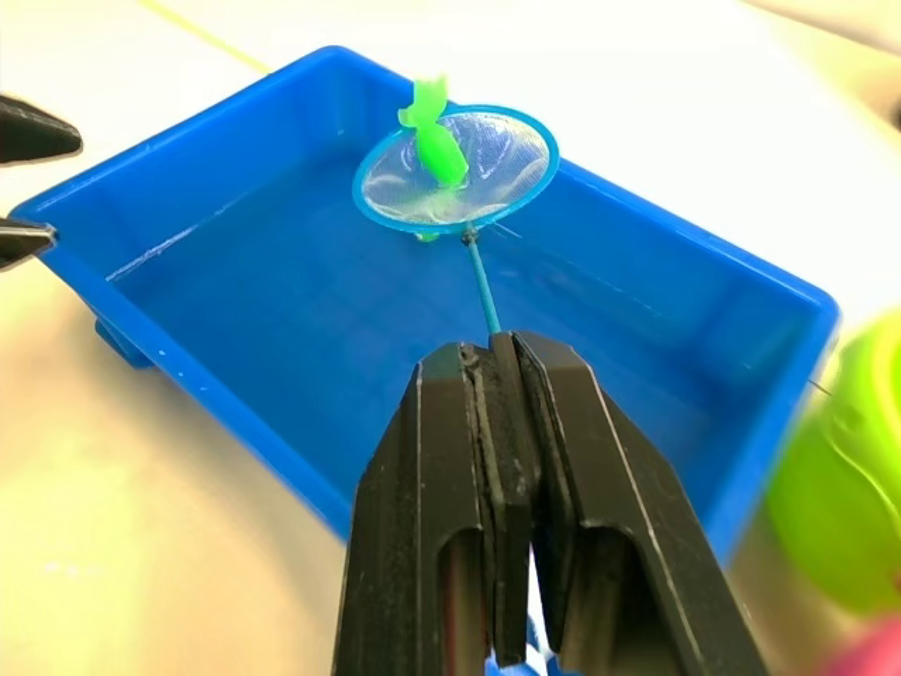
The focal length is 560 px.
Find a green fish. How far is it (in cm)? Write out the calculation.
Position in the image: (435, 140)
Endpoints: (418, 80), (444, 186)
Size in pixels = √((444 − 418)² + (186 − 80)²) = 109 px
Actual size ≈ 4.2 cm
Distance from the camera = focal length × actual size / size in pixels = 560 × 4.2 / 109 = 21.6 cm
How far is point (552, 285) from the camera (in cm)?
28.7
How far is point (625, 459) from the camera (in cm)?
6.1
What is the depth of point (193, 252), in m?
0.295
